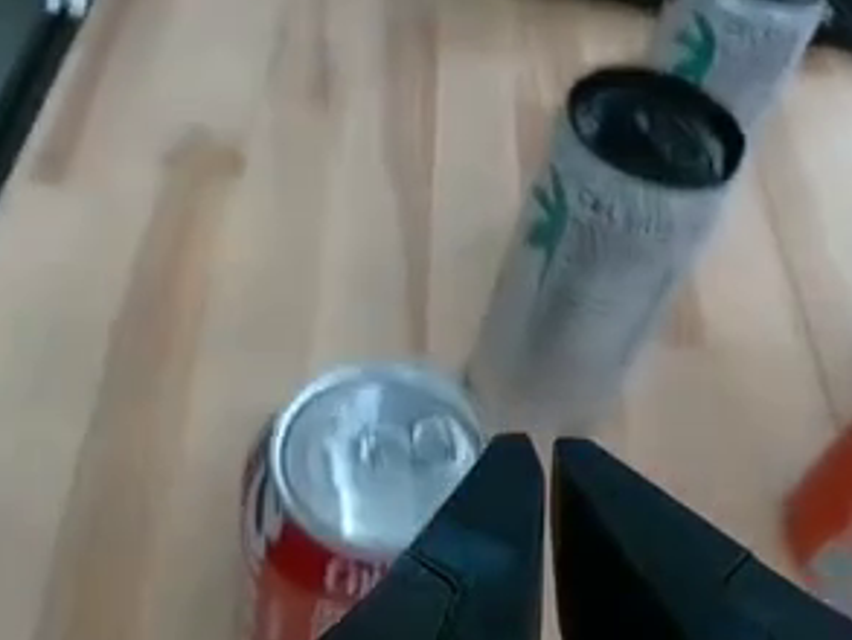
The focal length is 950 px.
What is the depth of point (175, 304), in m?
0.386
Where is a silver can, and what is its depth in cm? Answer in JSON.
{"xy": [632, 187], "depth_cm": 25.7}
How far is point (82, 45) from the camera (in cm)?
47.7
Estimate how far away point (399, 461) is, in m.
0.221
